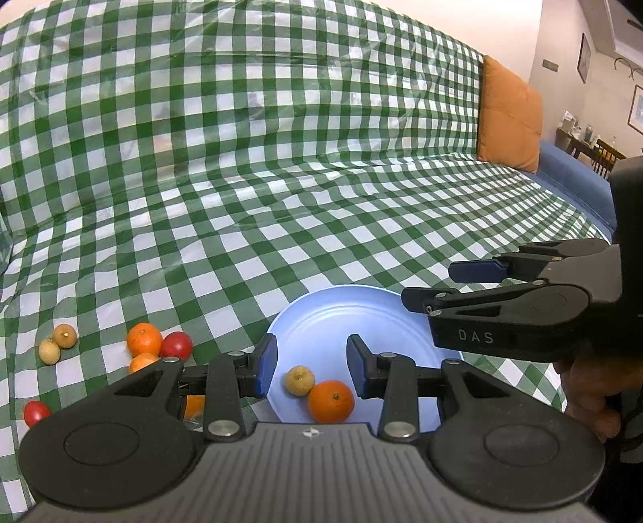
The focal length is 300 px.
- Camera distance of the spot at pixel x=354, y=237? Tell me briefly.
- 44.3 cm from the camera.
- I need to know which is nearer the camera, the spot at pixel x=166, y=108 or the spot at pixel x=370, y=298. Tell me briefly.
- The spot at pixel x=370, y=298, by the look of it.
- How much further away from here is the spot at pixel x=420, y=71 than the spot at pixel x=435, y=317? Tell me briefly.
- Estimated 51.1 cm.
